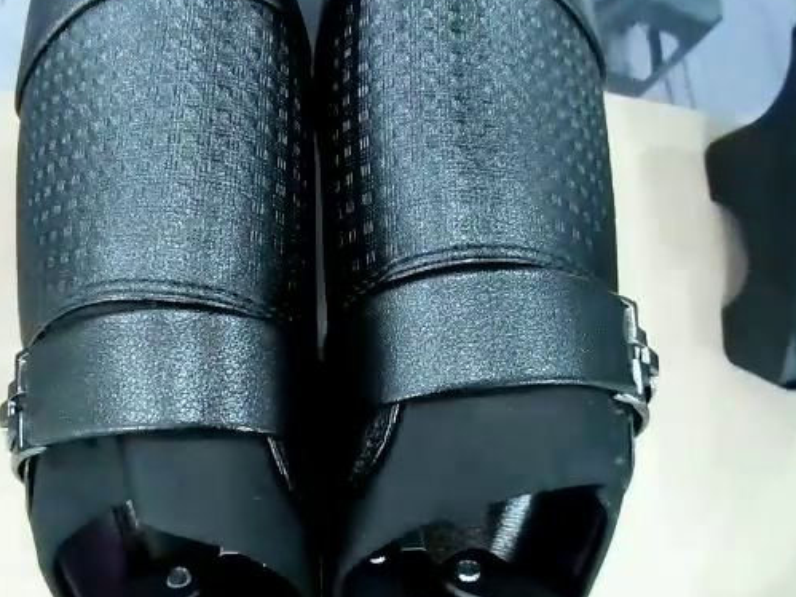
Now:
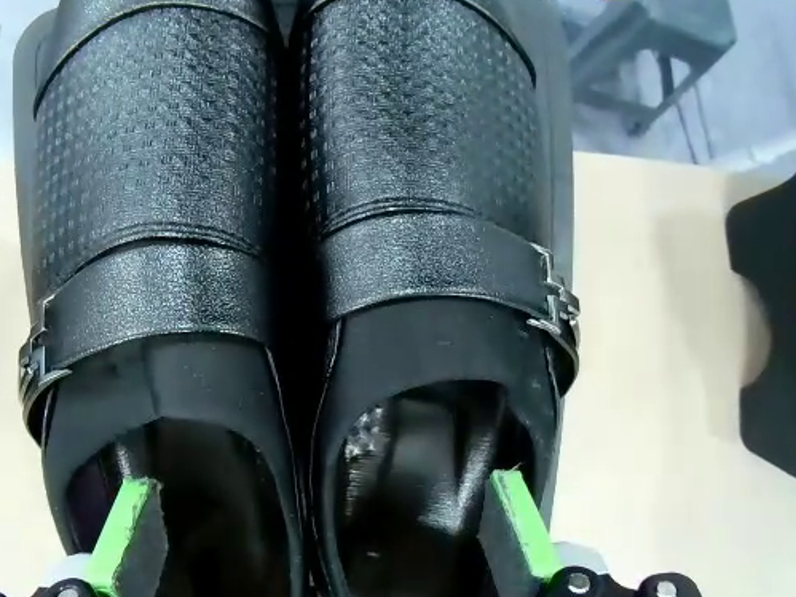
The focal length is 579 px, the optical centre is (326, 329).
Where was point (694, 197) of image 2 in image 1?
[675, 134]
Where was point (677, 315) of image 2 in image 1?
[661, 235]
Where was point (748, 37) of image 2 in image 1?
[734, 15]
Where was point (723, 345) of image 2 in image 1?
[704, 266]
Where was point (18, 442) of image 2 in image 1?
hidden
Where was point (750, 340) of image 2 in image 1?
[729, 265]
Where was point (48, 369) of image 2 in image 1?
moved
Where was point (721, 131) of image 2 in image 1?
[708, 106]
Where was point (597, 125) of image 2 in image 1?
hidden
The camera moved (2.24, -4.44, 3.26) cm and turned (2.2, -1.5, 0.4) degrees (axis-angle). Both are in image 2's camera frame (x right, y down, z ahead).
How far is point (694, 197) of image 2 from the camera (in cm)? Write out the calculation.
Same point in image 1: (675, 134)
Lens distortion: too large to triangulate
Estimated depth ≈ 32.5 cm
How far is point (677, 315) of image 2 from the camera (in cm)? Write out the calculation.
Same point in image 1: (661, 235)
Lens distortion: too large to triangulate
Estimated depth ≈ 31.9 cm
